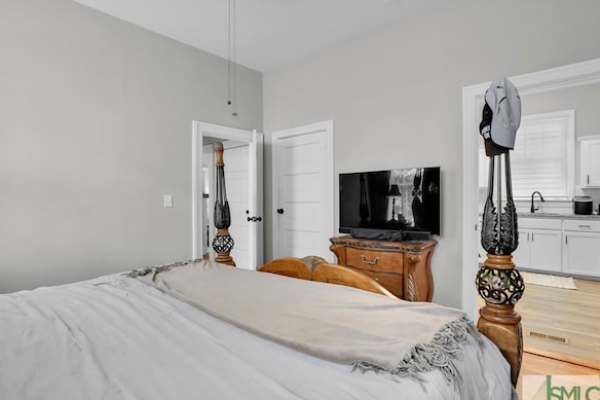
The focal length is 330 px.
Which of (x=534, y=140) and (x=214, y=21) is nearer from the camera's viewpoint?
(x=214, y=21)

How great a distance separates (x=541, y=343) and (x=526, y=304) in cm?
108

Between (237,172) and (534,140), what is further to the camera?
(534,140)

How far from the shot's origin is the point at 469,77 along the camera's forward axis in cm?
281

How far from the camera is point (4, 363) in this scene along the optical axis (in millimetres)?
888

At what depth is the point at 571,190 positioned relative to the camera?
16.8 feet

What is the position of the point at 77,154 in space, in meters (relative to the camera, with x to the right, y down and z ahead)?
(-1.89, -0.38, 2.79)

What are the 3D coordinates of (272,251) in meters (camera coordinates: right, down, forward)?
(-0.36, 0.68, 4.36)

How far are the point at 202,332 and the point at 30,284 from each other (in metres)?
2.30

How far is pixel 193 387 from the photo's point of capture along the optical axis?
2.54ft

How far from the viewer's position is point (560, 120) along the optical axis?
17.1 feet

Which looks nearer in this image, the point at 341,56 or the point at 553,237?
the point at 341,56

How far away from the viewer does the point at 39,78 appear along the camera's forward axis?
8.56ft

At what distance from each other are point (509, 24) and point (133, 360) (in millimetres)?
3270

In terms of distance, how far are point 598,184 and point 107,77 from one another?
6.41 m

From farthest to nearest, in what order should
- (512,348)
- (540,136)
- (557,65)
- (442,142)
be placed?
(540,136) > (442,142) > (557,65) > (512,348)

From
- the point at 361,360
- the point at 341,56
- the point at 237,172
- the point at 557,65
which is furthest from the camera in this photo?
the point at 237,172

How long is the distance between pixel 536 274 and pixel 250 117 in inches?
191

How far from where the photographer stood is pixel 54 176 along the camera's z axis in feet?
8.73

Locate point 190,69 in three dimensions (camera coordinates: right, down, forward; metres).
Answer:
(-1.20, -1.43, 3.60)

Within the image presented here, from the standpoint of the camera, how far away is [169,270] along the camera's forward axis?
1.94 metres

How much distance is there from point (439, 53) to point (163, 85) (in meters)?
2.69

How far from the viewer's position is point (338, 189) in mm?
3672
